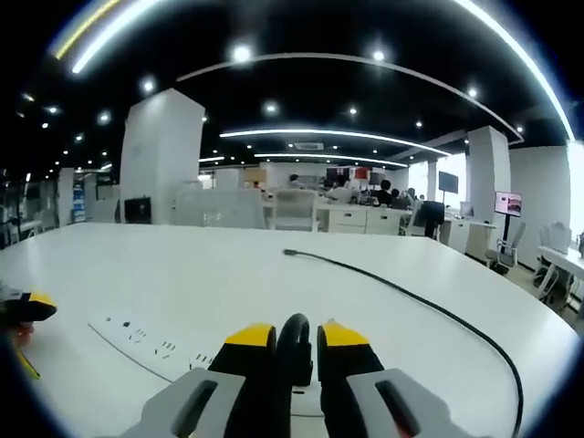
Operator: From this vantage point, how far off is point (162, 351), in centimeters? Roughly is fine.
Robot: 13
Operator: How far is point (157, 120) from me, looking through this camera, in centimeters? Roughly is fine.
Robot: 183
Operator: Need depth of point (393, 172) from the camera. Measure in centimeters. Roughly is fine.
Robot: 523
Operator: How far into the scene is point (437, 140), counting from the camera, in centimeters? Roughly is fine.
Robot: 376
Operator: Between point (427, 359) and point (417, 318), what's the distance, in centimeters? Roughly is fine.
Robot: 8
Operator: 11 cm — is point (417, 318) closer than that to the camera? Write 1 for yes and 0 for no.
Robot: 0
